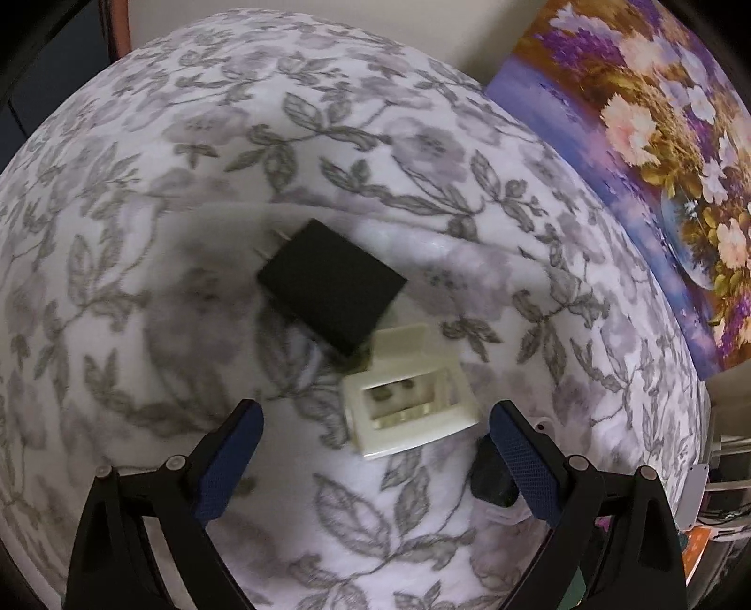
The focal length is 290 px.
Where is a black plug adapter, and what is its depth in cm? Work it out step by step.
Location: (319, 276)
Edge pixels: (301, 320), (358, 247)
Span in pixels = √((358 − 301)² + (320 − 247)²) = 93 px
Actual span ≈ 3.8 cm
Depth = focal length × actual span / span in pixels = 290 × 3.8 / 93 = 11.8 cm
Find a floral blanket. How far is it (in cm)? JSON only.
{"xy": [243, 125], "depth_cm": 15.3}
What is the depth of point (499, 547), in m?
0.123
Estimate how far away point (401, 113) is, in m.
0.188
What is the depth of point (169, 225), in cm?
12.2
